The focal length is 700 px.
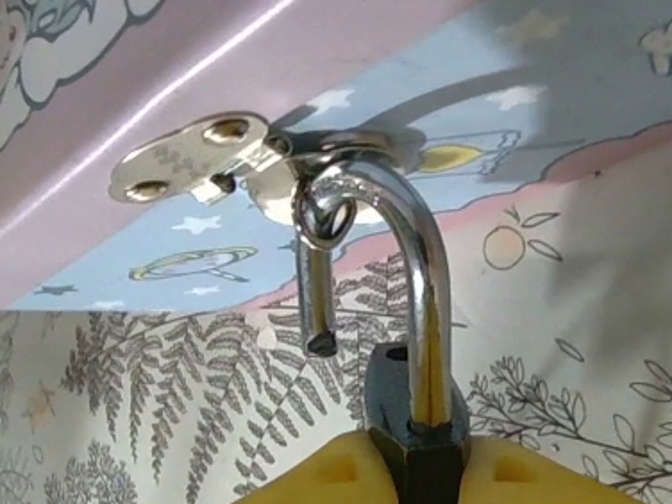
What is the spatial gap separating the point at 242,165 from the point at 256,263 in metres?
0.049

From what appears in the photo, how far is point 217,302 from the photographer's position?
152 millimetres

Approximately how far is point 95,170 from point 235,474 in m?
0.116

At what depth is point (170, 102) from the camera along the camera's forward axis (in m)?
0.064

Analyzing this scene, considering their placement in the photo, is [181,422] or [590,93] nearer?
[590,93]

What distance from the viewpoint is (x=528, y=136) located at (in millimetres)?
89

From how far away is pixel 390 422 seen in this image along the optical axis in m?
0.088

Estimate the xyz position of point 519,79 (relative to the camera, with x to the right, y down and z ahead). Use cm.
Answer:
(1.9, -1.8, 7.1)

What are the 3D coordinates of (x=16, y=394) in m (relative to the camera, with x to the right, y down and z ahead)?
(-0.115, 0.051, 0.270)

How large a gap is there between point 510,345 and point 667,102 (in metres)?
0.051

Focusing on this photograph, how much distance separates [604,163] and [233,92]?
2.61 inches

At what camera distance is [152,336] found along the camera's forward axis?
0.671 feet

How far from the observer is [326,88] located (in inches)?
2.59

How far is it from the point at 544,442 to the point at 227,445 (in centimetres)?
8.8

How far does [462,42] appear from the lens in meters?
0.062

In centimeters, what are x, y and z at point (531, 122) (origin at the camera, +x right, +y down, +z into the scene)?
(2.4, -1.6, 8.4)

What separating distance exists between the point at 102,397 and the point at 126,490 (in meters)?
0.030

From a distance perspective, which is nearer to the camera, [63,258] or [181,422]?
[63,258]

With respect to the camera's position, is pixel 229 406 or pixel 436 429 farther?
pixel 229 406

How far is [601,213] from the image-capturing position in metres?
0.109

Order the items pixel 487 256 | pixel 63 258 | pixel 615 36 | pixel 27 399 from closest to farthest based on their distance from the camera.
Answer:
pixel 615 36, pixel 63 258, pixel 487 256, pixel 27 399

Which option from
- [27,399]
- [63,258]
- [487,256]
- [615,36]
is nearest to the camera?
[615,36]

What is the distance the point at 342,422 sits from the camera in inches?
5.81
